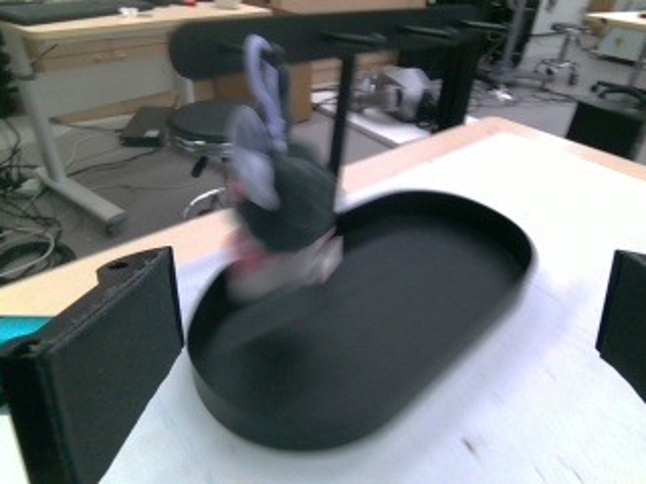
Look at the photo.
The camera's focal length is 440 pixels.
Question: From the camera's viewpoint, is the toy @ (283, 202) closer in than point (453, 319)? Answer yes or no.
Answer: Yes

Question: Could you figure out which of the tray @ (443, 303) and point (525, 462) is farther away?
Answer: The tray @ (443, 303), I'd say.

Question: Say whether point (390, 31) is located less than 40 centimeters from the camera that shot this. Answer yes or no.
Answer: Yes

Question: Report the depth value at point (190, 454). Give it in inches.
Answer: Around 9.2 inches.

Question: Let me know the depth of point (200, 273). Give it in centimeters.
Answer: Estimated at 36.2 centimeters.

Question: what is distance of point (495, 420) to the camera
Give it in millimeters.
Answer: 257 millimeters or so.

